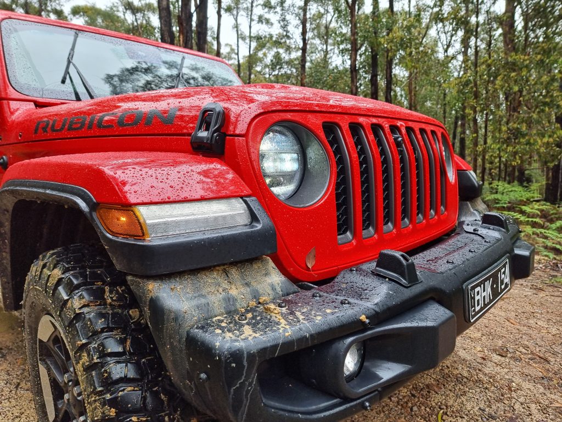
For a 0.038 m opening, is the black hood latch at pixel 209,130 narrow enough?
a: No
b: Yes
a: No
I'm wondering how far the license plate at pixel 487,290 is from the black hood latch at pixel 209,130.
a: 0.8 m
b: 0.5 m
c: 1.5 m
a: 0.8 m
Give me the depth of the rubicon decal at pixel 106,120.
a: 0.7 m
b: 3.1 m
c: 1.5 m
c: 1.5 m
